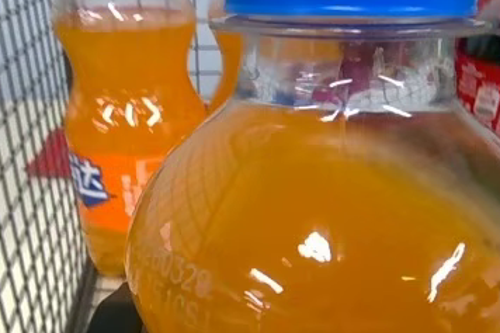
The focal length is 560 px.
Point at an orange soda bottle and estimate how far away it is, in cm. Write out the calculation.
Location: (122, 17)
Endpoints: (72, 89), (188, 77)
Apparent size = √((188 - 72)² + (89 - 77)²) = 117 px
Physical size ≈ 5.0 cm
Distance from the camera = focal length · physical size / apparent size = 560 · 5.0 / 117 = 23.9 cm
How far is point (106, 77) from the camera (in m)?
0.231
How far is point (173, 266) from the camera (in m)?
0.066
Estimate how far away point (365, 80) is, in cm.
6.5
